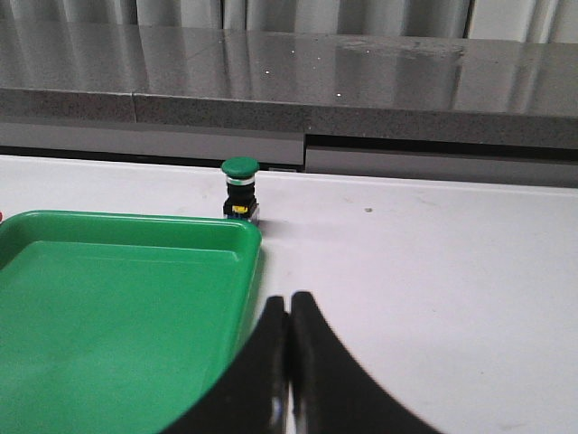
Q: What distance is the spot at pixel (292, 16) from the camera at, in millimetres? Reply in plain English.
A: Along the camera's viewing axis, the spot at pixel (292, 16) is 1127 mm out.
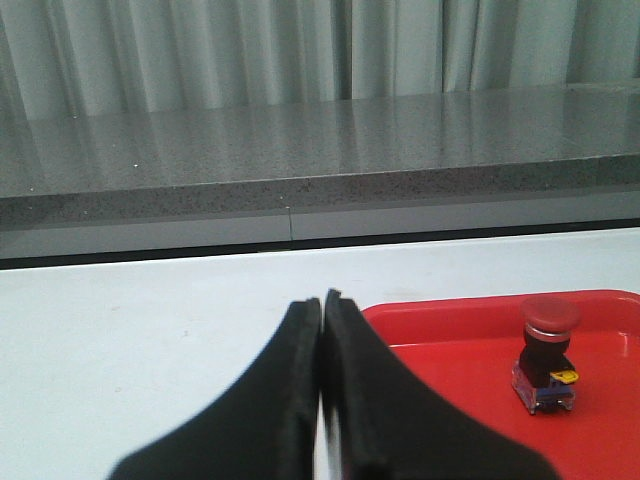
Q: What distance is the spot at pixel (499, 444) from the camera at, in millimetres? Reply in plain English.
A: Along the camera's viewing axis, the spot at pixel (499, 444) is 61 mm out.
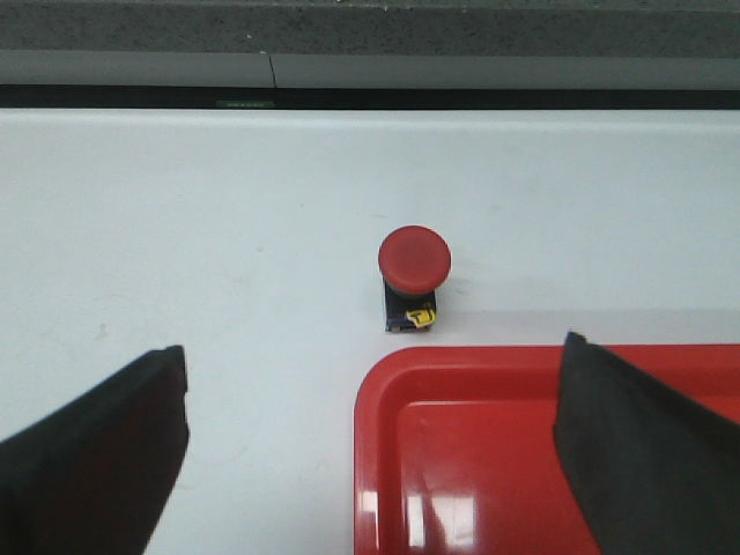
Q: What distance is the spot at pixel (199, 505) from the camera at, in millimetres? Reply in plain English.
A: Along the camera's viewing axis, the spot at pixel (199, 505) is 313 mm out.
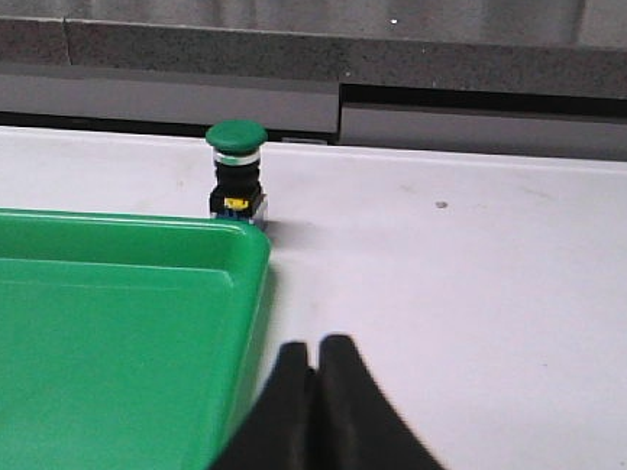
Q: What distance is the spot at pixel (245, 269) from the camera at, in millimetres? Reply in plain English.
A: Along the camera's viewing axis, the spot at pixel (245, 269) is 419 mm out.
